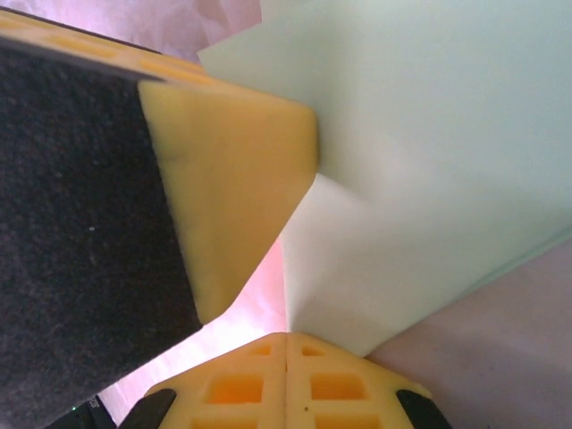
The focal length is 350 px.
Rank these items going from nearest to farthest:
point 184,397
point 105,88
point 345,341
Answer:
point 105,88 < point 184,397 < point 345,341

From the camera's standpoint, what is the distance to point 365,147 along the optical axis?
2.64 inches

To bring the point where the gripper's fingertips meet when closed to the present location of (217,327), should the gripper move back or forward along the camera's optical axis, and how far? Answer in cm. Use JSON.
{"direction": "forward", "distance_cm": 3.4}

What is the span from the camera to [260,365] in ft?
0.237

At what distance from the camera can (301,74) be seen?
0.241 feet

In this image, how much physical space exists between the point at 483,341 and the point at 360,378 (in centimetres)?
2.3

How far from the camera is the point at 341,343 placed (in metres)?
0.084

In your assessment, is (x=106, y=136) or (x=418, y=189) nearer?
(x=106, y=136)

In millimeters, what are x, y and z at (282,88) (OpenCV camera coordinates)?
(-1, -29, 78)

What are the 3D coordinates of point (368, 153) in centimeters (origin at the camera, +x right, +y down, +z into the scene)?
(1.6, -1.2, 6.7)

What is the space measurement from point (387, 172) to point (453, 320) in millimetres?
29

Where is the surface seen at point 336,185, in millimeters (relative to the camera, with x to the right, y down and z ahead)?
(11, -7, 74)

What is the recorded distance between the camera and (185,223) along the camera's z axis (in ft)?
0.153

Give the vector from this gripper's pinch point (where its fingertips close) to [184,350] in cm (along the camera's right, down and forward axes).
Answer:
(-4.6, 2.4, 6.3)

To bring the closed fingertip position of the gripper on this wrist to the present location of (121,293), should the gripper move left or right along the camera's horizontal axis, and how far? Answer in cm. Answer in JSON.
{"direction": "left", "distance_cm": 2.1}

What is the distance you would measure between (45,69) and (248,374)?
60mm

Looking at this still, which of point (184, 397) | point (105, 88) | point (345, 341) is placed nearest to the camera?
point (105, 88)

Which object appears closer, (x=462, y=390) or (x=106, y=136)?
(x=106, y=136)

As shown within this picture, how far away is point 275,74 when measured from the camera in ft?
0.256

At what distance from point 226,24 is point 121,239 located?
69mm

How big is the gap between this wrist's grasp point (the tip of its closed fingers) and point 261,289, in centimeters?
1.9

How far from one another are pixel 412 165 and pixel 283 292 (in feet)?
0.166

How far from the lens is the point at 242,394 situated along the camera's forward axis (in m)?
0.072

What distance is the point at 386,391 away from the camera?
0.062 metres

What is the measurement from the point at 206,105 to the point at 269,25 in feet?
0.142

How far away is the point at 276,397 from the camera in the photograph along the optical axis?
0.200 ft

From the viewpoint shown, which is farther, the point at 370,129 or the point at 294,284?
the point at 294,284
